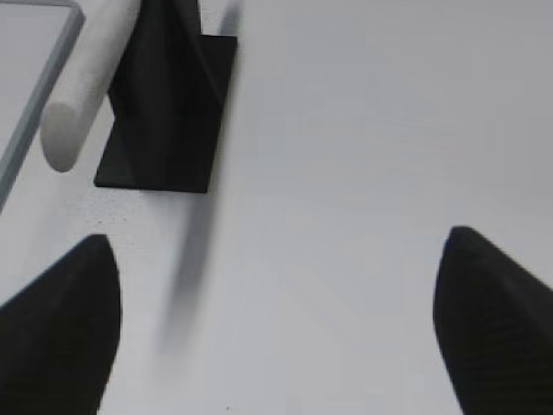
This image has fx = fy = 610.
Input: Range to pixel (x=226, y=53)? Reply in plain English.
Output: 495 mm, roughly.
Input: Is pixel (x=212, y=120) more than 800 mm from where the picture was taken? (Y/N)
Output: N
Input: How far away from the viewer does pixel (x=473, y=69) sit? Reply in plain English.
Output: The camera is 488 mm from pixel (x=473, y=69).
